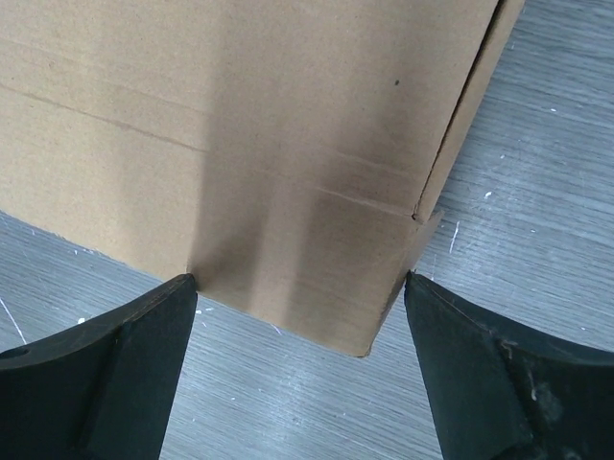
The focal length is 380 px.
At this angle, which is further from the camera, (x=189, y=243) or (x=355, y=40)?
(x=189, y=243)

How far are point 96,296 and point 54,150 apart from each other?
0.143 meters

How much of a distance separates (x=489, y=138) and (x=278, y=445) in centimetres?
23.4

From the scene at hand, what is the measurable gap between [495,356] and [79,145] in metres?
0.151

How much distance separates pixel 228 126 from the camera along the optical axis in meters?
0.122

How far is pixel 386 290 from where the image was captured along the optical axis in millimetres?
128

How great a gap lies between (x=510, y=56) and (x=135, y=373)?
17.5cm

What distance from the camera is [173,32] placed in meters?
0.116

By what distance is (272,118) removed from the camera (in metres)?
0.117

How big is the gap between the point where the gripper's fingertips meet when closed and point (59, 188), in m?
0.103

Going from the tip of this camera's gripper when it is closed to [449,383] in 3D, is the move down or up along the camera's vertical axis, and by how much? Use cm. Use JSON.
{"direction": "down", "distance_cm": 2.4}

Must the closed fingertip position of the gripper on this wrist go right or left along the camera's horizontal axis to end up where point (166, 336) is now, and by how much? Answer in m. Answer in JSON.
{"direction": "left", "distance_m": 0.041}

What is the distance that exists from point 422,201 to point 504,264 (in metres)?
0.091

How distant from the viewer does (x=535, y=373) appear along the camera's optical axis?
6.5 cm

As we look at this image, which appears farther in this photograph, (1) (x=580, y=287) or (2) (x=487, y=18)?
(1) (x=580, y=287)

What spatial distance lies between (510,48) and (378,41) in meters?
0.081

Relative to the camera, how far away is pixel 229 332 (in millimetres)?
237

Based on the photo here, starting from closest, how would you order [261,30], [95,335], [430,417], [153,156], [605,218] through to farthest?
[95,335]
[261,30]
[153,156]
[605,218]
[430,417]

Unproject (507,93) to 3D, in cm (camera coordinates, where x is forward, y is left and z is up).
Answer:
(15.5, -8.5, 5.9)

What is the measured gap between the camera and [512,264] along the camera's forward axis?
178 mm

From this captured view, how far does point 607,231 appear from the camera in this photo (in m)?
0.162

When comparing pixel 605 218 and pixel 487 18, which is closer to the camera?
pixel 487 18

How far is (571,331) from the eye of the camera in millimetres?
181

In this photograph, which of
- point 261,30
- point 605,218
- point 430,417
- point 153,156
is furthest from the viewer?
point 430,417

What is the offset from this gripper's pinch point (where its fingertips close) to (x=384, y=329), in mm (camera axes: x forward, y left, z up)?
(59, -48, -35)

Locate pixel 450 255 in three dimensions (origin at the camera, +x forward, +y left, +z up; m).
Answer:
(0.184, -0.073, -0.010)

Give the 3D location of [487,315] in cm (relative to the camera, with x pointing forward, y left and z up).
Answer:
(9.8, -4.8, -2.1)
